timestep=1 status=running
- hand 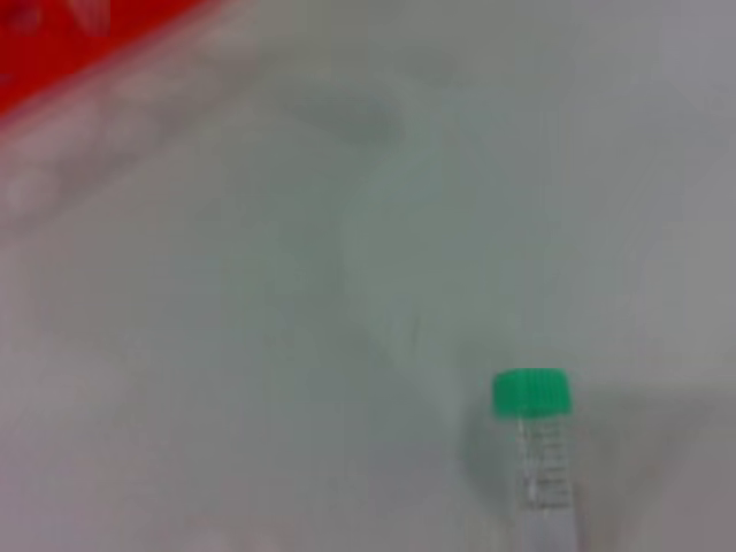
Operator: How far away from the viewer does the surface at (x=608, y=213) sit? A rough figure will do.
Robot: 256 millimeters
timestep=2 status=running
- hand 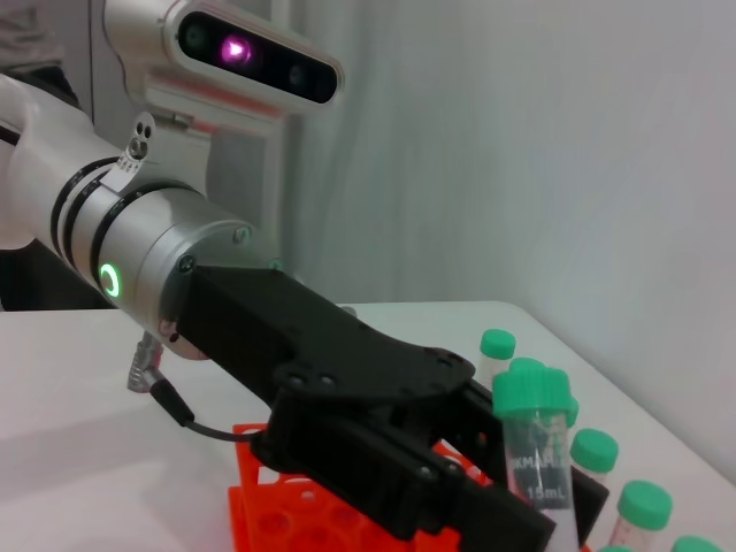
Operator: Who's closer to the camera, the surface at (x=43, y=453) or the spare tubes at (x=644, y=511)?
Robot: The spare tubes at (x=644, y=511)
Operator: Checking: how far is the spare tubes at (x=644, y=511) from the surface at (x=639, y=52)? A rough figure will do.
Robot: 447 millimeters
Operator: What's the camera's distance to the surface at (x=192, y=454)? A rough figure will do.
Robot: 461 millimeters
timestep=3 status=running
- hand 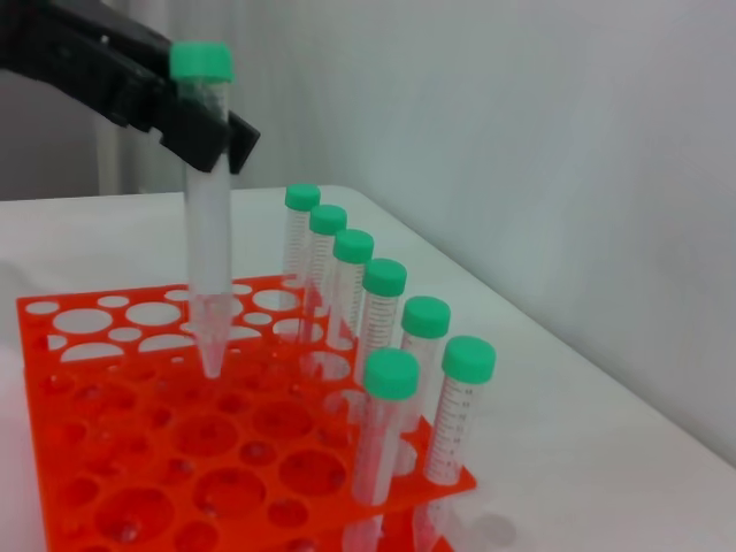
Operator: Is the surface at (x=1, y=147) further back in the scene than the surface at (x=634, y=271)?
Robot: Yes
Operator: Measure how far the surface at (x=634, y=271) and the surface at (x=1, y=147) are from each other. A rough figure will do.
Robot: 1157 millimeters
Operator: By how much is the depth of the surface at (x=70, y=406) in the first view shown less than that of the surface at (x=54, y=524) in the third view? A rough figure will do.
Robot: 45 millimeters
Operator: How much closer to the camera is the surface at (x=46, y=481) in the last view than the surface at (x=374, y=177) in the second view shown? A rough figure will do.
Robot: 864 millimeters
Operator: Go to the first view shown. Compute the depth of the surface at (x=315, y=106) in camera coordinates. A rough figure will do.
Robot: 258 millimeters
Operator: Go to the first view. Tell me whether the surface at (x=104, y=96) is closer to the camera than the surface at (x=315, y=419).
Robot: No
